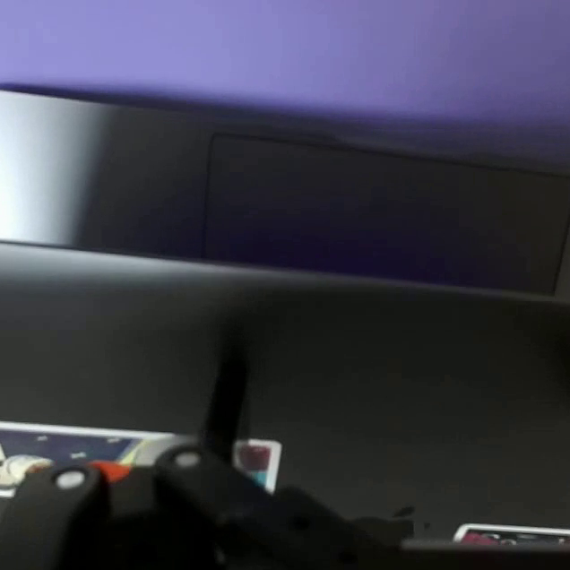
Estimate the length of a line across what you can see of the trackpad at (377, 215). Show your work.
Actual size ≈ 13.7 cm
Edge pixels: (206, 196), (564, 237)
Apparent size = √((564 - 206)² + (237 - 196)²) = 360 px
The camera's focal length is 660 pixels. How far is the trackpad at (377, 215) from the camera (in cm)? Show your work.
Depth = focal length · actual size / apparent size = 660 · 13.7 / 360 = 25.1 cm
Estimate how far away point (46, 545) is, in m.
0.09
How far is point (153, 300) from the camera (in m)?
0.14
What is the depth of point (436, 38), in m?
0.24
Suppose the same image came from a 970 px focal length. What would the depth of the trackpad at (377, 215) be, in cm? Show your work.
Depth = focal length · actual size / apparent size = 970 · 13.7 / 360 = 36.9 cm
